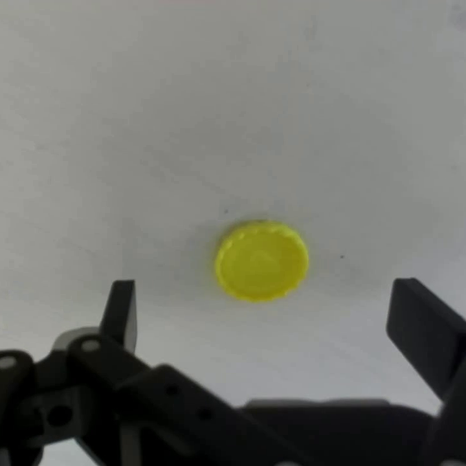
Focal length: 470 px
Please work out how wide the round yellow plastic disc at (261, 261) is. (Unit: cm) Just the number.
3.2
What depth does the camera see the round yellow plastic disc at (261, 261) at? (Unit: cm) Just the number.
16.1
